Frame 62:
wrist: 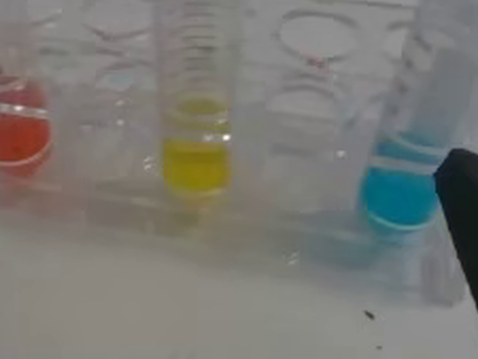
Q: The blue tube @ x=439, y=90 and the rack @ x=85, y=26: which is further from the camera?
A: The rack.
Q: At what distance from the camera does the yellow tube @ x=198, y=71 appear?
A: Around 234 millimetres.
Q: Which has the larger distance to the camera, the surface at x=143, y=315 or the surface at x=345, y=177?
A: The surface at x=345, y=177.
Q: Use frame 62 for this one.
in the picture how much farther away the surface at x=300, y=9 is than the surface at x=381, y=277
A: Around 105 millimetres.
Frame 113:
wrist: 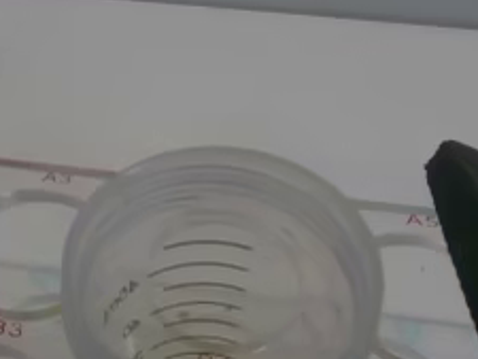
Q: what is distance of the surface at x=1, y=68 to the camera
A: Around 276 millimetres.
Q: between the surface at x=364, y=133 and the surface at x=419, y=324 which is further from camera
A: The surface at x=364, y=133.
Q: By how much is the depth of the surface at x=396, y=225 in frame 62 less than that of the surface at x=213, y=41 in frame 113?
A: 43 millimetres.
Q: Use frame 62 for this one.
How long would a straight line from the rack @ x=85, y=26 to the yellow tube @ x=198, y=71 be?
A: Around 51 millimetres.
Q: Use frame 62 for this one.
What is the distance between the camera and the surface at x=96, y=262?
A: Around 272 millimetres.
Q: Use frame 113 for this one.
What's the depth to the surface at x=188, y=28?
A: Around 304 millimetres.
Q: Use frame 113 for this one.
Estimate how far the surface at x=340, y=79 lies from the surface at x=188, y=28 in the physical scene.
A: Around 70 millimetres.
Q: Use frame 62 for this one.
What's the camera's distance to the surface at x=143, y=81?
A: Around 261 millimetres.
